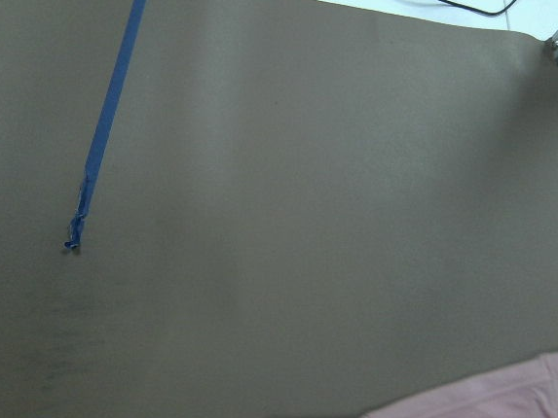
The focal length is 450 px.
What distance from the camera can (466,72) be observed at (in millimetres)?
397

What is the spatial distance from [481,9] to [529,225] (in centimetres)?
36.1

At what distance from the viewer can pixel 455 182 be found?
35.1 cm

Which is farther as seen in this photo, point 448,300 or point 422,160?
point 422,160

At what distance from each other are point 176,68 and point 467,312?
0.926 feet

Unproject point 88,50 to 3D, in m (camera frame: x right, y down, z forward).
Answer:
(-0.147, -0.123, 0.354)

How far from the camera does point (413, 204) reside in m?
0.338

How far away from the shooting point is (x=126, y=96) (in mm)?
342

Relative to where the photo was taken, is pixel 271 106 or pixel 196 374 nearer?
pixel 196 374

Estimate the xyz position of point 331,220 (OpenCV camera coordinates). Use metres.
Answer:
(0.038, 0.008, 0.324)

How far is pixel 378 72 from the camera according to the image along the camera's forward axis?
384 mm

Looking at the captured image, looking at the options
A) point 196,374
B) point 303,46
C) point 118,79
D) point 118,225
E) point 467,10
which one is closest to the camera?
point 196,374

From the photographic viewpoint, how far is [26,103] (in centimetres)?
32.9

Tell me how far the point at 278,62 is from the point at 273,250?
162 mm

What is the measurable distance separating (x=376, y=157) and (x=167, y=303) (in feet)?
0.617

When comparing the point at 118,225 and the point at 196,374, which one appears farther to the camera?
the point at 118,225

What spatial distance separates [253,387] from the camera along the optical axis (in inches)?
10.71

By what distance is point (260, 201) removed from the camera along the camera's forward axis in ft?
1.058

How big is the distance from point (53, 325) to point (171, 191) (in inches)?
4.39

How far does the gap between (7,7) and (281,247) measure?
0.288m

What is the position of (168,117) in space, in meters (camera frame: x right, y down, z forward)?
(-0.082, -0.068, 0.340)

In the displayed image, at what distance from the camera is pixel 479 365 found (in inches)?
11.65

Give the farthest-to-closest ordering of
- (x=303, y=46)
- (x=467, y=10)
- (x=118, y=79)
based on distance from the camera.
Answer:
(x=467, y=10) > (x=303, y=46) > (x=118, y=79)
